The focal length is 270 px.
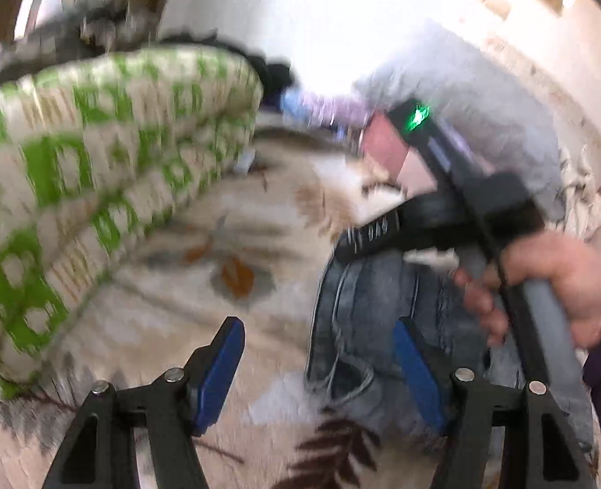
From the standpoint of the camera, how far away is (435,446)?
5.73 inches

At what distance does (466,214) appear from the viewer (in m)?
0.12

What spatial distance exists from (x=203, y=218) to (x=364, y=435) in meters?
0.25

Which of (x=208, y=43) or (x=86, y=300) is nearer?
(x=86, y=300)

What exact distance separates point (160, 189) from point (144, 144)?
6.0 centimetres

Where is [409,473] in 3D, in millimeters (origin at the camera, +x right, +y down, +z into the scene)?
(75, 164, 128)

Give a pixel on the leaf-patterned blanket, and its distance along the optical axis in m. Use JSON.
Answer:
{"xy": [177, 300], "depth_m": 0.183}

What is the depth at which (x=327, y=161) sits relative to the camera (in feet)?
1.61

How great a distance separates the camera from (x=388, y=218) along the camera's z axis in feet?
0.51

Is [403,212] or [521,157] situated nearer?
[403,212]

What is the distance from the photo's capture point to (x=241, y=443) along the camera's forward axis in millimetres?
122

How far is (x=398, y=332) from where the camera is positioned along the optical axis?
0.10m

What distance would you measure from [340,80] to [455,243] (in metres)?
0.77

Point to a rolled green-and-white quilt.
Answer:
[75, 194]

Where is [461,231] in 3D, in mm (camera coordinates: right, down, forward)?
(89, -8, 131)

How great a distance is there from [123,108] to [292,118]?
1.434 feet

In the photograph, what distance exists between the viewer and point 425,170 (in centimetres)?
53.7

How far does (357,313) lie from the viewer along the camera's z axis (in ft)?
0.66

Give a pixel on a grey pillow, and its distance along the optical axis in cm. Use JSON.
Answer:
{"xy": [463, 101], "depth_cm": 45.2}

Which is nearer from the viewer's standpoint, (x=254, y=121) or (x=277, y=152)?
(x=254, y=121)
